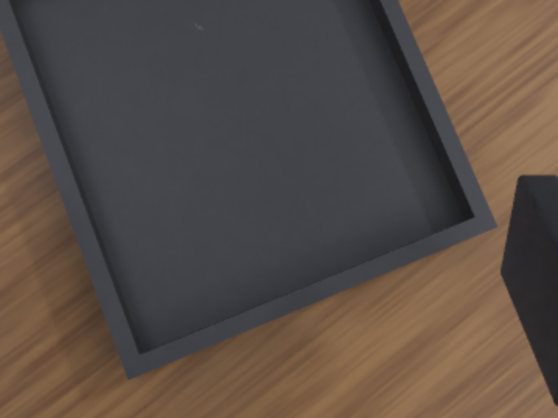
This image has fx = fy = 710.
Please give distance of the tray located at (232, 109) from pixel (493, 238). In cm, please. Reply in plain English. Somewhere around 7 cm.
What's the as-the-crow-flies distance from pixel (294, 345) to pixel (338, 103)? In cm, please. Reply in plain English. roughly 6 cm
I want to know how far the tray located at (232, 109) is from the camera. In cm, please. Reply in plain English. Estimated at 17 cm.
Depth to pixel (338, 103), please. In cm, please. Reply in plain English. 17 cm.
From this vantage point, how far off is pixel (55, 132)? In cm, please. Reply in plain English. The camera is 16 cm from pixel (55, 132).
